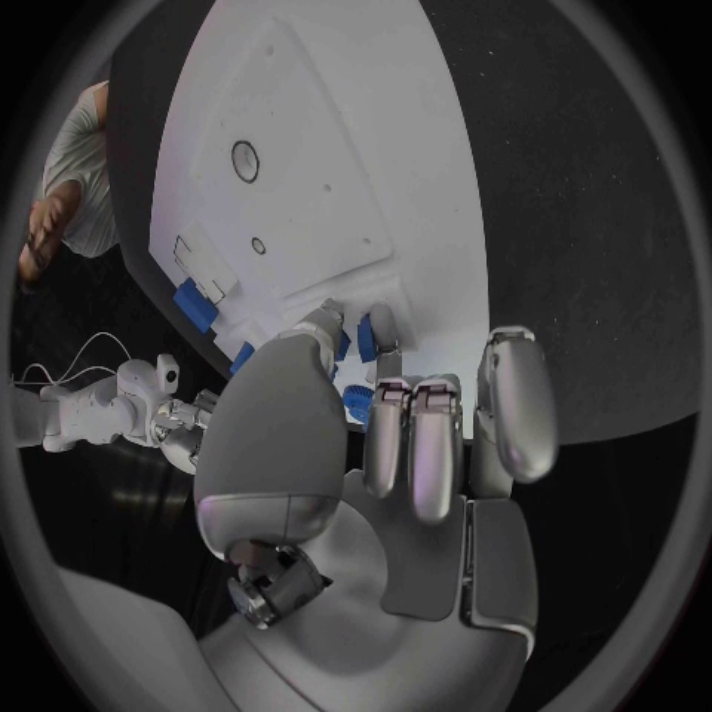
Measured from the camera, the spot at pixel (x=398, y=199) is 8.7 cm away.
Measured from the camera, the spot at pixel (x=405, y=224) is 9.5 cm away.
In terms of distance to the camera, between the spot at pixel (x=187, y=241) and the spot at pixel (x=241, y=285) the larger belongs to the spot at pixel (x=241, y=285).
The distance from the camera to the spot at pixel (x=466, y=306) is 11.5 cm.
